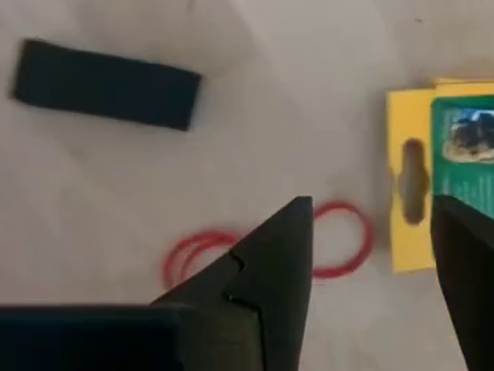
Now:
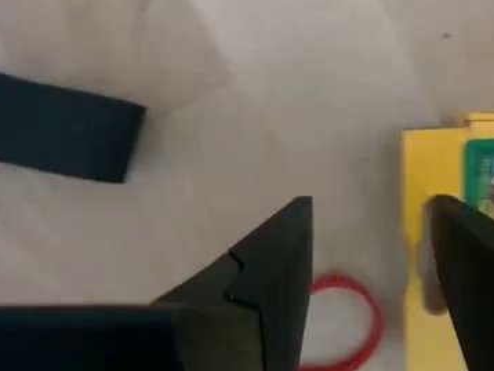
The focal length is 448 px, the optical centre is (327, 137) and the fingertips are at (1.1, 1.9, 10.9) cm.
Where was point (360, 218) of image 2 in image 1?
[355, 158]
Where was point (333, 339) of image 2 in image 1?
[335, 249]
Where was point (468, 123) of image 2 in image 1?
[434, 86]
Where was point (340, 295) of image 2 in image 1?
[339, 216]
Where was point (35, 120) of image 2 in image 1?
[121, 85]
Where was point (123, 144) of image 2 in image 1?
[185, 103]
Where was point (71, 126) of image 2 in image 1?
[148, 89]
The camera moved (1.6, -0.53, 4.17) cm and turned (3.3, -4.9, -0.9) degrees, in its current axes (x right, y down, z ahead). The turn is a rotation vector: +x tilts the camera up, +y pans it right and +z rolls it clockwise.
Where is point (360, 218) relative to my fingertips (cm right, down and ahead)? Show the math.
Same point in image 1: (355, 158)
Lens distortion: small
Without the rotation = (355, 158) rotated by (-3.3, 4.9, 0.9) degrees = (393, 185)
Disparity in x = 393 - 360 = 33 px
Pixels from centre = 393 - 327 = 66 px
Depth = (focal length * move right - pixels from centre * move ahead) / disparity = (448 * 1.6 - 66 * 4.17) / 33 = (716.8 - 275.22) / 33 = 441.58 / 33 = 13.4 cm
Right of the camera = (x - centre x) * depth / focal length = (360 - 327) * 13.4 / 448 = 1.0 cm
Down from the camera = (y - centre y) * depth / focal length = (218 - 137) * 13.4 / 448 = 2.4 cm
Offset = (right, down, depth) - fingertips = (1.0, 2.4, 13.4) - (1.1, 1.9, 10.9) = (-0.1, 0.5, 2.5) cm
Would closing now pinch that exact spot? no
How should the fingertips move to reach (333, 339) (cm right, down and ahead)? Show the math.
Same point in image 1: (335, 249)
Lens distortion: small
Without the rotation = (335, 249) rotated by (-3.3, 4.9, 0.9) degrees = (372, 278)
Disparity in y = 278 - 339 = -61 px
Pixels from centre = 278 - 137 = 141 px
Depth = (focal length * move down - pixels from centre * move ahead) / disparity = (448 * (-0.53) - 141 * 4.17) / (-61) = (-237.44 - 587.97) / (-61) = -825.41 / (-61) = 13.5 cm
Right of the camera = (x - centre x) * depth / focal length = (333 - 327) * 13.5 / 448 = 0.2 cm
Down from the camera = (y - centre y) * depth / focal length = (339 - 137) * 13.5 / 448 = 6.1 cm
Offset = (right, down, depth) - fingertips = (0.2, 6.1, 13.5) - (1.1, 1.9, 10.9) = (-0.9, 4.2, 2.6) cm
Would closing now pinch that exact spot? no
